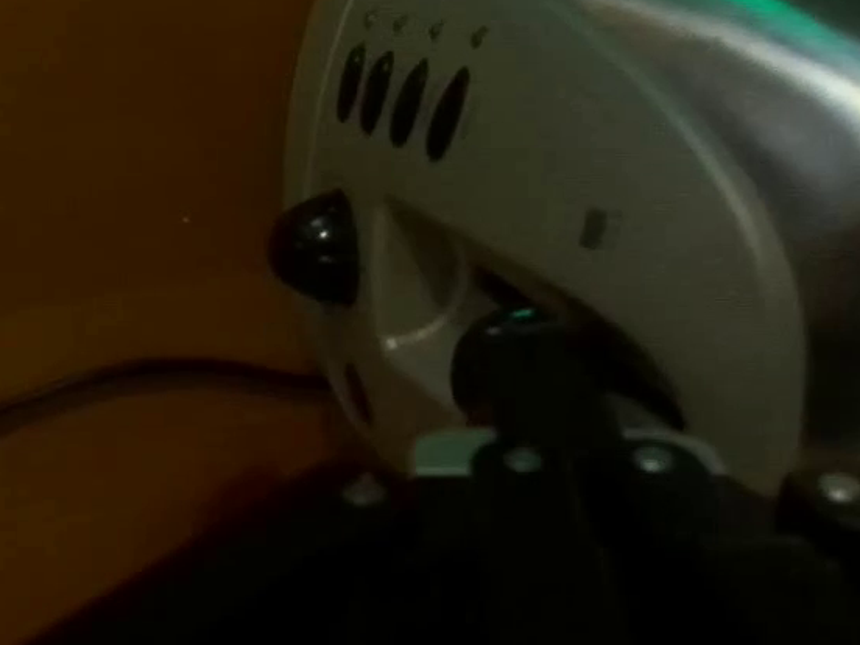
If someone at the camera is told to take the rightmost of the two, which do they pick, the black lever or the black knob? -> the black lever
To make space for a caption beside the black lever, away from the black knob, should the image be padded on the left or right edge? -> right
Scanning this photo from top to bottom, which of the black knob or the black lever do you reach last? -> the black lever
